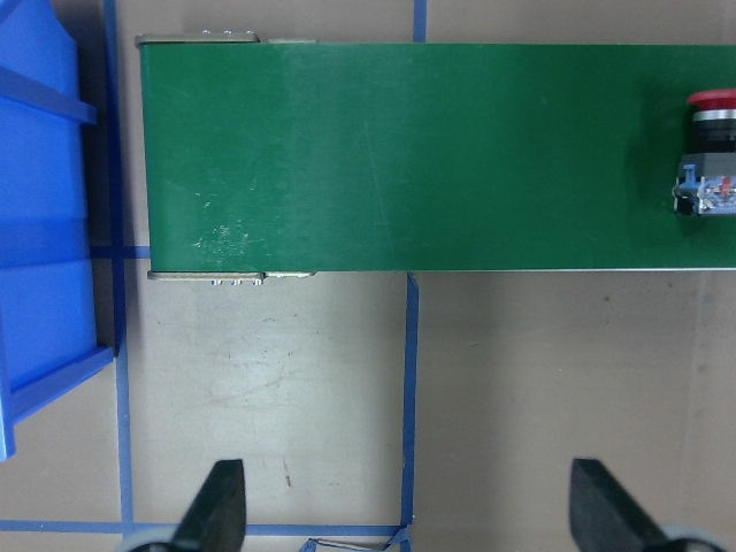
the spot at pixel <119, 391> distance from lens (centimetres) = 44.4
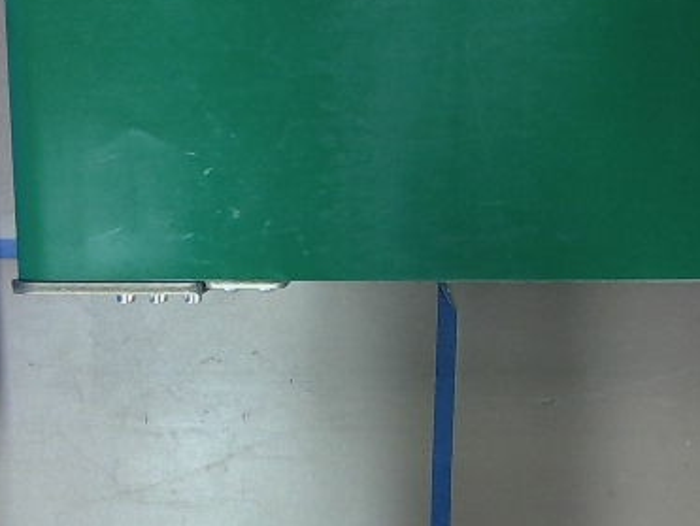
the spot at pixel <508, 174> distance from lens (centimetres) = 36.0
